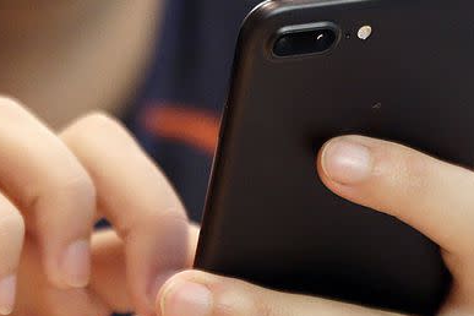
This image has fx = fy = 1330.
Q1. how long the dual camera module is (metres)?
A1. 0.028

